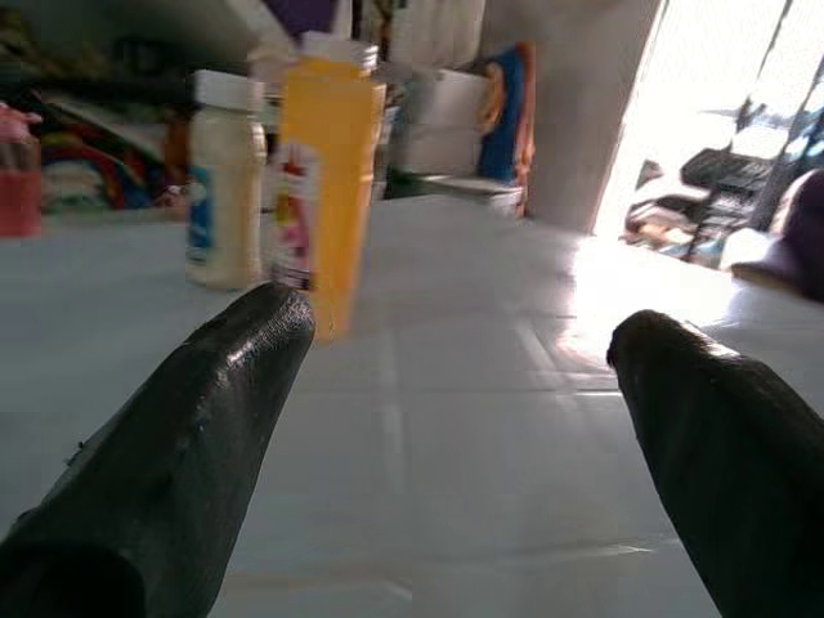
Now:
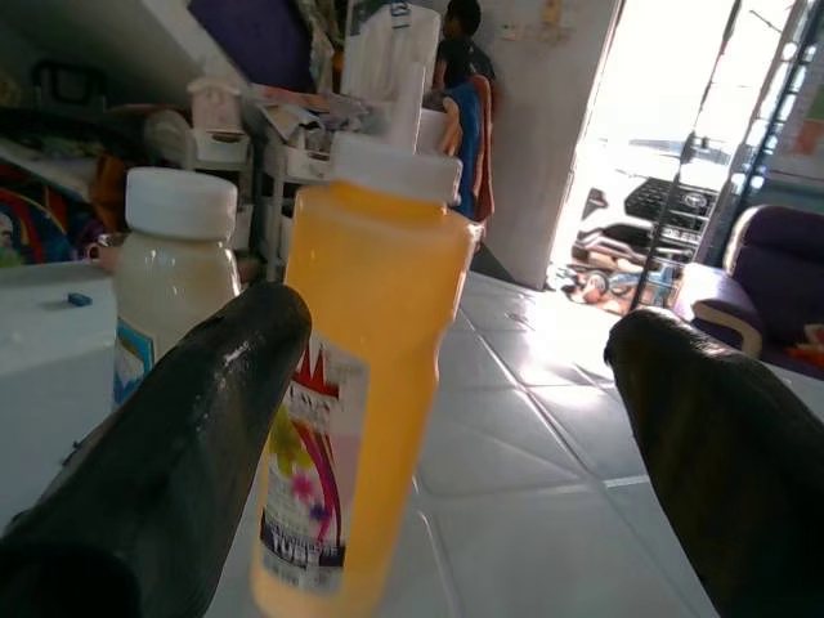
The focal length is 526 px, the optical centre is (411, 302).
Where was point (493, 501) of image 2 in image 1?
[421, 314]
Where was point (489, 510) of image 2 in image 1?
[416, 318]
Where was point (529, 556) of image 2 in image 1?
[432, 337]
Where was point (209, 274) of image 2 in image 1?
[230, 139]
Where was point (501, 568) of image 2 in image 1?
[410, 338]
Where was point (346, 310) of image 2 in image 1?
[292, 139]
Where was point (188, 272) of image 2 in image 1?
[218, 137]
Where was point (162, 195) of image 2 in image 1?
[204, 91]
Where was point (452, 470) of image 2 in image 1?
[398, 299]
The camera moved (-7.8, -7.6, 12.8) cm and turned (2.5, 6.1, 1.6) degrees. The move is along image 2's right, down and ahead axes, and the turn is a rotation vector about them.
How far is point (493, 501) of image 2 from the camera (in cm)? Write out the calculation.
Match in image 1: (421, 314)
Lens distortion: small
With the camera's turn undone = (421, 314) rotated by (-2.5, -6.1, -1.6) degrees = (365, 338)
Parallax in y = 338 − 501 = -163 px
Pixels from centre = 338 − 302 = 36 px
Depth = (focal length × move down − pixels from centre × move ahead) / parallax = (526 × (-7.6) − 36 × 12.8) / (-163) = (-3997.6 − 460.8) / (-163) = -4458.4 / (-163) = 27.4 cm
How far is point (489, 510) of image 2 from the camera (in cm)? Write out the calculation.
Match in image 1: (416, 318)
Lens distortion: small
With the camera's turn undone = (416, 318) rotated by (-2.5, -6.1, -1.6) degrees = (361, 342)
Parallax in y = 342 − 510 = -168 px
Pixels from centre = 342 − 302 = 40 px
Depth = (focal length × move down − pixels from centre × move ahead) / parallax = (526 × (-7.6) − 40 × 12.8) / (-168) = (-3997.6 − 512) / (-168) = -4509.6 / (-168) = 26.8 cm
